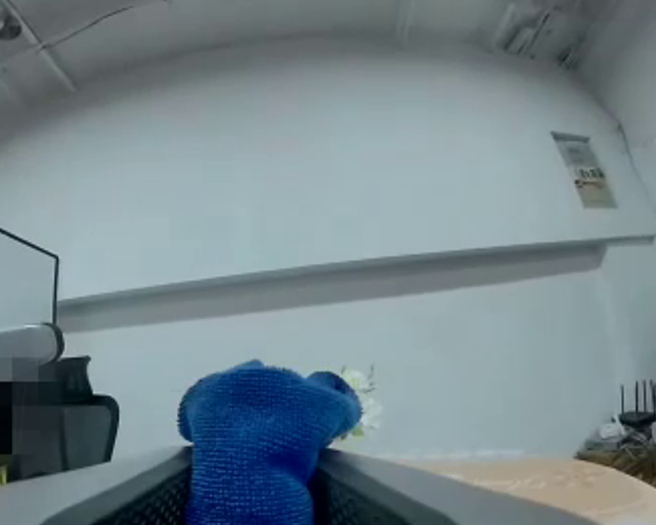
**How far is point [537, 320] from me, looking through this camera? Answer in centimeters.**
158.4

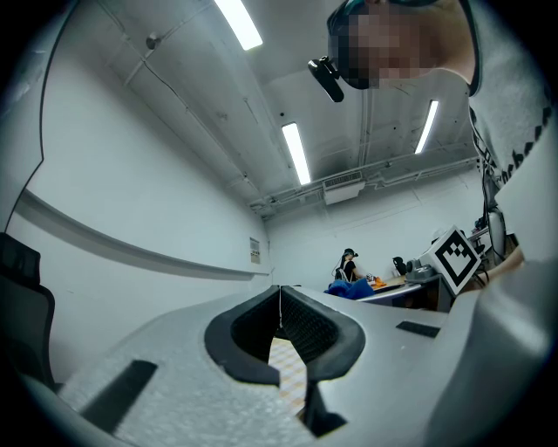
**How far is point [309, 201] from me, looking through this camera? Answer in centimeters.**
355.2

